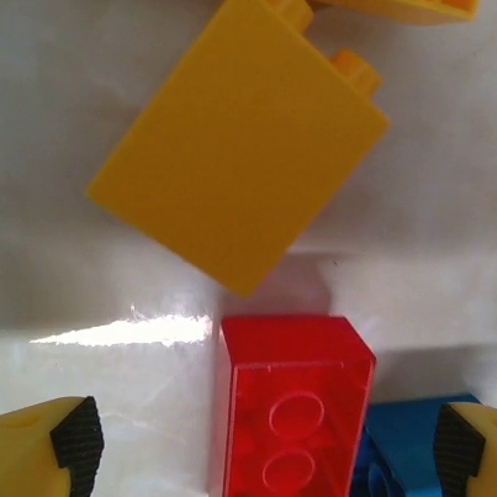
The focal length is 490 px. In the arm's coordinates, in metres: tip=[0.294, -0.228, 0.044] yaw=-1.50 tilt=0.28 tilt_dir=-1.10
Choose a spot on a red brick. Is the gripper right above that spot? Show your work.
Red brick: at (291, 434)
Going straight down, the gripper lands at: (257, 394)
Offset right in the image ≈ 0.008 m
Offset up in the image ≈ -0.013 m
Image right, in the arm's axes = (cos(yaw), sin(yaw)) = (cos(-1.50), sin(-1.50)) = (0.071, -0.997)
Image up, in the arm's axes = (-sin(yaw), cos(yaw)) = (0.997, 0.071)
Move = offset right × image right + offset up × image up = 0.008 × (0.071, -0.997) + (-0.013) × (0.997, 0.071) = (-0.012, -0.009) m
New position = tip + move = (0.294, -0.228) + (-0.012, -0.009) = (0.282, -0.237) m
Distance to move = √((-0.012)² + (-0.009)²) = 0.015 m
Lined up (within 0.02 m)? 0.015 < 0.02, so yes
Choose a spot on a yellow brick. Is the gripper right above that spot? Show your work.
Yellow brick: at (237, 132)
Going straight down, the gripper lands at: (257, 394)
Offset right in the image ≈ -0.005 m
Offset up in the image ≈ 0.055 m
Image right, in the arm's axes = (cos(yaw), sin(yaw)) = (cos(-1.50), sin(-1.50)) = (0.071, -0.997)
Image up, in the arm's axes = (-sin(yaw), cos(yaw)) = (0.997, 0.071)
Move = offset right × image right + offset up × image up = -0.005 × (0.071, -0.997) + 0.055 × (0.997, 0.071) = (0.054, 0.009) m
New position = tip + move = (0.294, -0.228) + (0.054, 0.009) = (0.348, -0.219) m
Distance to move = √(0.054² + 0.009²) = 0.055 m
Lined up (within 0.02 m)? 0.055 ≥ 0.02, so no
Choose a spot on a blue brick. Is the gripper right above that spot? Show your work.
Blue brick: at (402, 479)
Going straight down, the gripper lands at: (257, 394)
Offset right in the image ≈ 0.036 m
Offset up in the image ≈ -0.030 m
Image right, in the arm's axes = (cos(yaw), sin(yaw)) = (cos(-1.50), sin(-1.50)) = (0.071, -0.997)
Image up, in the arm's axes = (-sin(yaw), cos(yaw)) = (0.997, 0.071)
Move = offset right × image right + offset up × image up = 0.036 × (0.071, -0.997) + (-0.030) × (0.997, 0.071) = (-0.027, -0.038) m
New position = tip + move = (0.294, -0.228) + (-0.027, -0.038) = (0.267, -0.266) m
Distance to move = √((-0.027)² + (-0.038)²) = 0.047 m
Lined up (within 0.02 m)? 0.047 ≥ 0.02, so no
